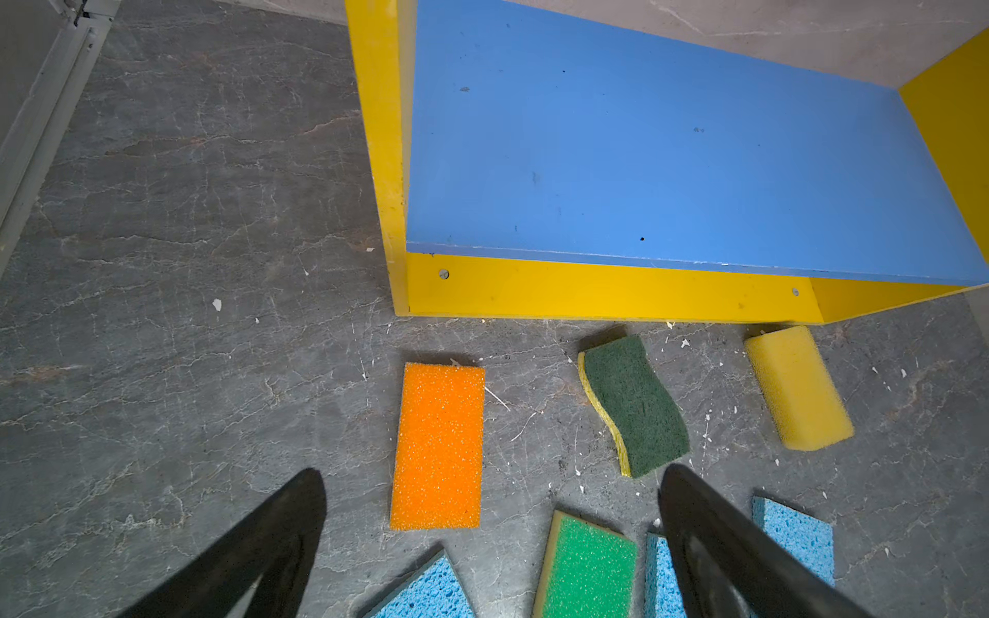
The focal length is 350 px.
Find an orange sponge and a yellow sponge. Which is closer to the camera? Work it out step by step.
Orange sponge: at (441, 423), depth ≈ 28.1 cm
Yellow sponge: at (791, 372), depth ≈ 36.4 cm
Compare the depths: 28.1 < 36.4
Answer: orange sponge
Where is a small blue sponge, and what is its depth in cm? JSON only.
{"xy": [430, 595], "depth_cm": 25.1}
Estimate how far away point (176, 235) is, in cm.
30.3
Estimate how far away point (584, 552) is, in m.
0.275
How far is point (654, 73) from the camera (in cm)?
27.9
